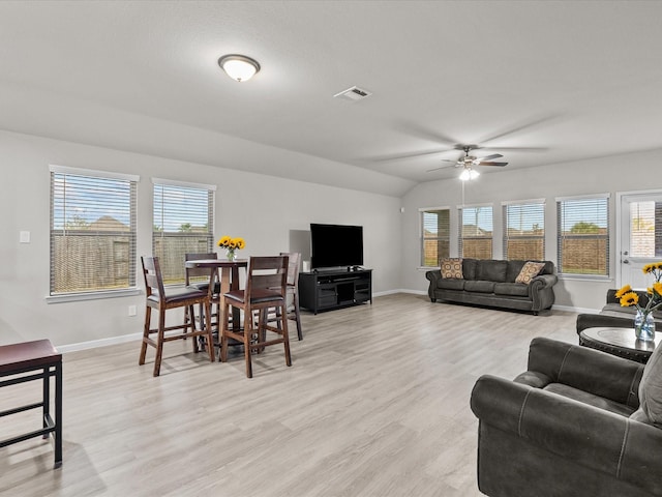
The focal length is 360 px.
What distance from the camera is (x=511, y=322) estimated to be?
5574 mm

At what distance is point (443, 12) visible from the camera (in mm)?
2242

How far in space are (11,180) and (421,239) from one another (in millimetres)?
7377

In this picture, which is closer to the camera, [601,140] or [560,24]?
[560,24]

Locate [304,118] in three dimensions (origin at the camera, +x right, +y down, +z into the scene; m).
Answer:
(-0.31, -1.52, 4.19)

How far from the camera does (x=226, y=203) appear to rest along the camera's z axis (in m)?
5.58

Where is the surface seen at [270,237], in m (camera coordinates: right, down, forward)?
(-1.04, -0.19, 6.17)

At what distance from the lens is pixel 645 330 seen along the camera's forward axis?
268 cm

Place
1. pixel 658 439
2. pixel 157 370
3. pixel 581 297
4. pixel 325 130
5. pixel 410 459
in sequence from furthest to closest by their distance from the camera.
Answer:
pixel 581 297, pixel 325 130, pixel 157 370, pixel 410 459, pixel 658 439

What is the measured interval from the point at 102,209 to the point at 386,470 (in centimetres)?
435

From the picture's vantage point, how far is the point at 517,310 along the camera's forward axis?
21.2 feet

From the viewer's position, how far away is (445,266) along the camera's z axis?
7.48m

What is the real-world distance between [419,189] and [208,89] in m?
6.16

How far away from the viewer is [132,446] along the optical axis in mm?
2176

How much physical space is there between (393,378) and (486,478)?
1.66 metres

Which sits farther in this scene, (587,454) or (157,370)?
(157,370)

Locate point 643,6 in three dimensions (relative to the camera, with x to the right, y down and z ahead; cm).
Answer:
(190, -147, 218)

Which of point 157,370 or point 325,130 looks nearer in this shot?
point 157,370

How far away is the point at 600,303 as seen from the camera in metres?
6.24

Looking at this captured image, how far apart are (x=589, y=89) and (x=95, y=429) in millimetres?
4926

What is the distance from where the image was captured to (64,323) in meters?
4.14

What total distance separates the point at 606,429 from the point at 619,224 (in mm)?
6205

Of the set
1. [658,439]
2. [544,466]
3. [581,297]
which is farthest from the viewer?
[581,297]
